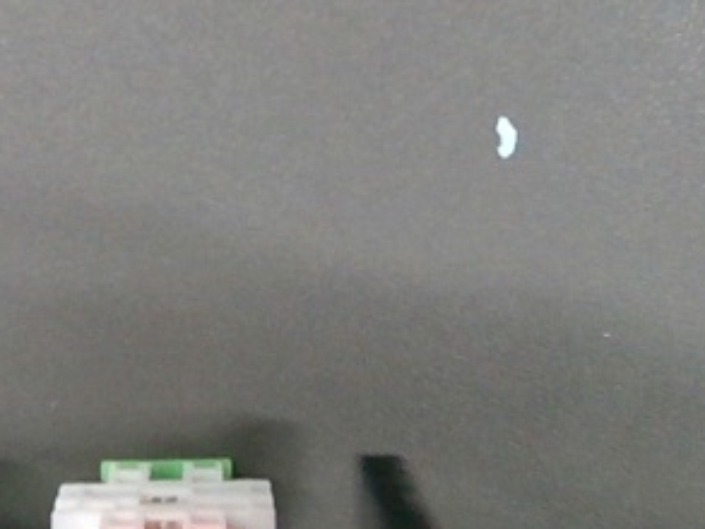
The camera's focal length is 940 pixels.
pixel 56,133 depth value ... 15.6 cm
pixel 25,155 camera range ... 15.5 cm
depth to pixel 463,265 ... 17.4 cm
distance between pixel 56,133 and pixel 196,56 ... 2.8 cm
pixel 698,37 distance to camera ... 17.2 cm
pixel 196,56 or pixel 569,515 in front ... Pixel 196,56
depth reading for pixel 501,335 ... 17.8 cm
